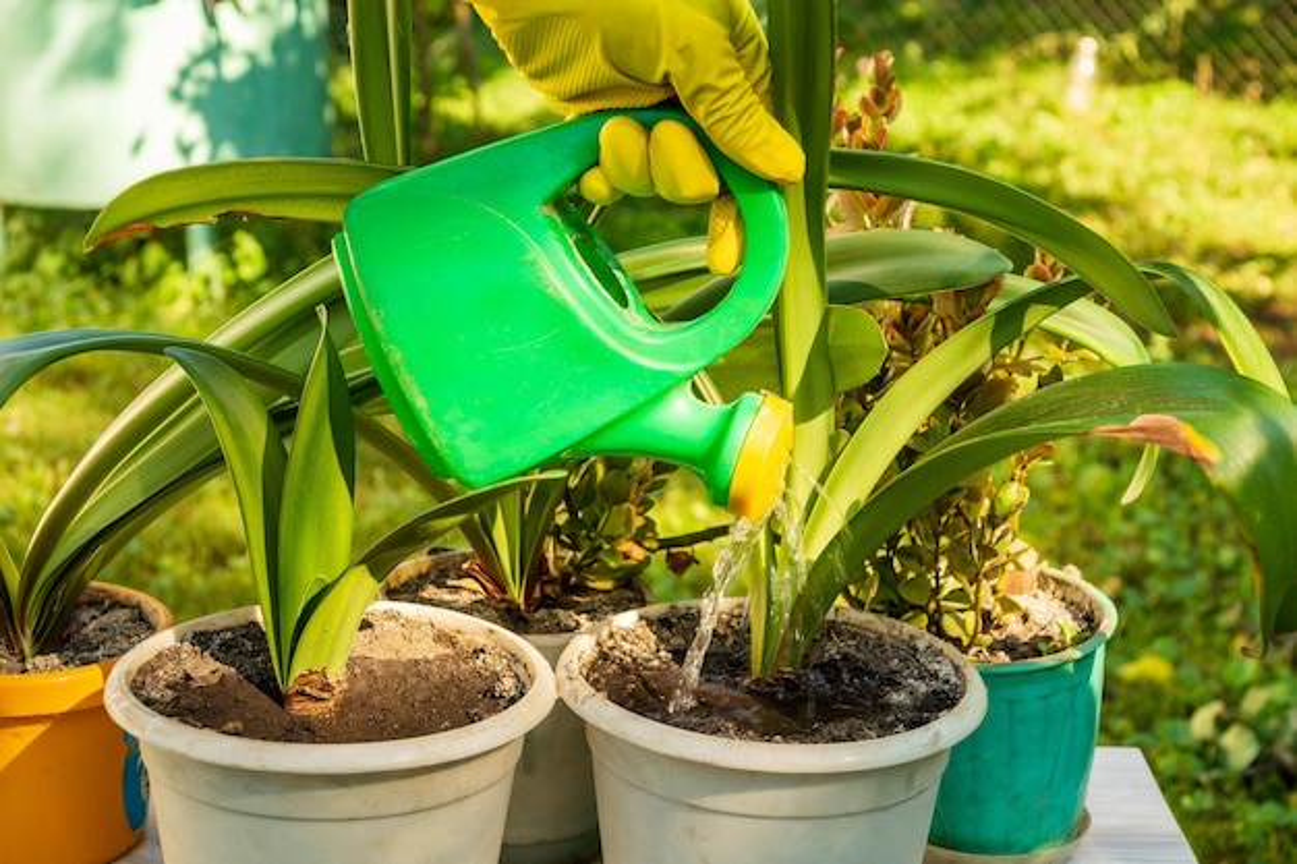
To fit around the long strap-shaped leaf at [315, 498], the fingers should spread 0.04 meters.
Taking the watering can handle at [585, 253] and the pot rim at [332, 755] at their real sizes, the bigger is the pot rim.
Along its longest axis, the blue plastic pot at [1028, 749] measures 0.18 meters.
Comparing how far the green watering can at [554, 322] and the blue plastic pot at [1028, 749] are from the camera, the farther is the blue plastic pot.
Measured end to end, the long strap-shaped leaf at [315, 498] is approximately 0.19 meters.
